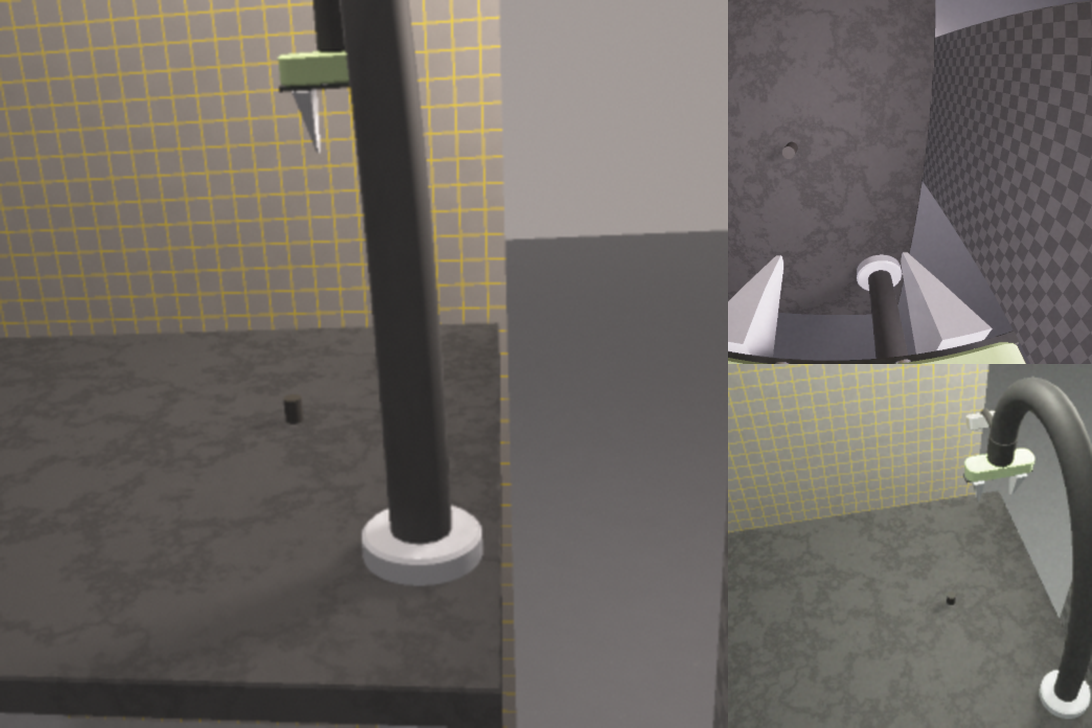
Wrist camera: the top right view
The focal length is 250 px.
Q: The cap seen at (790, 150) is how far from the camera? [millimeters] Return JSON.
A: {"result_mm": 314}
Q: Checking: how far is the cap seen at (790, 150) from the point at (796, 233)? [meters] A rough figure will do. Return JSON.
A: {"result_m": 0.17}
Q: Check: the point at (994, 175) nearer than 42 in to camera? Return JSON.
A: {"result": true}
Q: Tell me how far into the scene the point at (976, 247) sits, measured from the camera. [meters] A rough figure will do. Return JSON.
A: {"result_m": 0.79}
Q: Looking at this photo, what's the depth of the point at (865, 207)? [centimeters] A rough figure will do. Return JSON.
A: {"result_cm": 41}
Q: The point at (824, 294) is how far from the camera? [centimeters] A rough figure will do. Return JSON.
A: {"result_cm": 48}
